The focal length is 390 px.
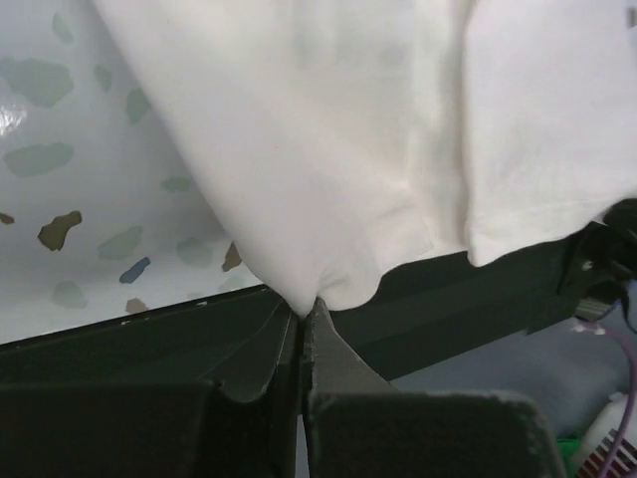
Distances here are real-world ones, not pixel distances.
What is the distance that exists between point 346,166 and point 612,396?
2.067 ft

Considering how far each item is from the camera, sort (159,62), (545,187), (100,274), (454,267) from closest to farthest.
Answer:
(159,62)
(100,274)
(545,187)
(454,267)

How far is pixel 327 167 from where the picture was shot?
179mm

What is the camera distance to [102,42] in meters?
0.129

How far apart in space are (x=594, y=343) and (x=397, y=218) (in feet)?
1.286

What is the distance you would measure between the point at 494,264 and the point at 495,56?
0.150 meters

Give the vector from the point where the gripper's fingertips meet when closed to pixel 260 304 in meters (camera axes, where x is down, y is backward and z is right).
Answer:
(0.009, -0.060, -0.027)

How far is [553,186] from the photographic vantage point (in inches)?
8.82

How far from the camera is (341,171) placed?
0.602 feet

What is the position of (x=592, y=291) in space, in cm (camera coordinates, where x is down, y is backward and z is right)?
(4.7, -37.0, 25.8)

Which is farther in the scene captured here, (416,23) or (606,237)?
(606,237)

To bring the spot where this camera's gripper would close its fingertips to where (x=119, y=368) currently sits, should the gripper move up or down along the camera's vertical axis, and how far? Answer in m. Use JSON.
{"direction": "down", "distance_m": 0.038}

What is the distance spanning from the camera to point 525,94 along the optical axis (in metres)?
0.207

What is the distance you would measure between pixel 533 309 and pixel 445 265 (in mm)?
141

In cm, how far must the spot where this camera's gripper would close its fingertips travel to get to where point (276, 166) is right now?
6.0

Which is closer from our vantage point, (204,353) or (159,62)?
(159,62)

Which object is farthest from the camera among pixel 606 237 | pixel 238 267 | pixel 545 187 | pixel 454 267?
pixel 606 237

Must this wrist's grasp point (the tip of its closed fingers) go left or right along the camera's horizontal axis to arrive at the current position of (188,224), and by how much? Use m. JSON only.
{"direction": "left", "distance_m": 0.053}

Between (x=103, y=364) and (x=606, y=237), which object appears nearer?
(x=103, y=364)

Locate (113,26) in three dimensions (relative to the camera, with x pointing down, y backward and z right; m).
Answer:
(-0.069, -0.123, -0.068)

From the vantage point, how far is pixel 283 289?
14.1cm

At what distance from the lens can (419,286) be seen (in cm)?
26.0

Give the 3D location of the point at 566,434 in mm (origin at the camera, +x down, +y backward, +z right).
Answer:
(289, -576, 363)

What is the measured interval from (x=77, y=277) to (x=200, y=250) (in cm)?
5.1

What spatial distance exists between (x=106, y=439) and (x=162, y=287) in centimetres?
16.3

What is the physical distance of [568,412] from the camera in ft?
1.767

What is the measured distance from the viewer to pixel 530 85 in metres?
0.207
